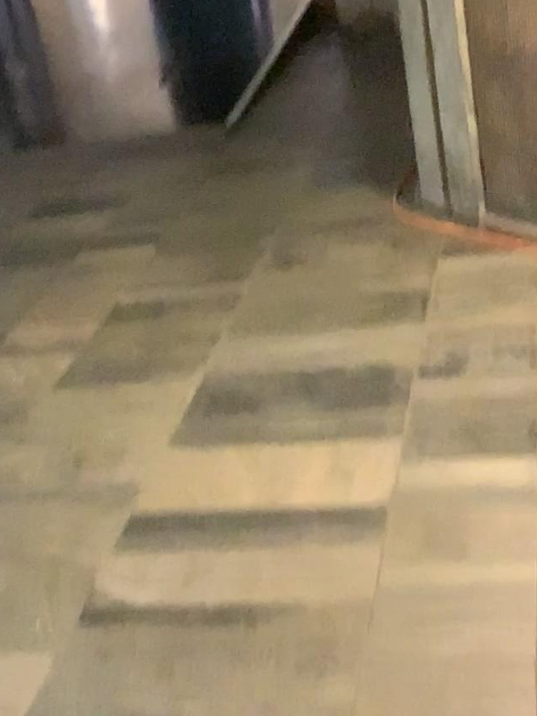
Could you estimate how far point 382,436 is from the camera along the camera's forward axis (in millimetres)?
3294

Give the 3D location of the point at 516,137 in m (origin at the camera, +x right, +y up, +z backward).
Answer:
(0.76, 0.68, -4.24)

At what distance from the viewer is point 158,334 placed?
4.14m

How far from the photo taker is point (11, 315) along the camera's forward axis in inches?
178

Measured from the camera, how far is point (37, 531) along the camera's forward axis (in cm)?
311

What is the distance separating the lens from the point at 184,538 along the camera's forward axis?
9.80ft

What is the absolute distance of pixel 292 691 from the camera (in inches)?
95.8

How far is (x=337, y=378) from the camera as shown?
363cm

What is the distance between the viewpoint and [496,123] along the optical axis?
14.1ft

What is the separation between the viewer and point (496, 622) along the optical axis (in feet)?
8.33
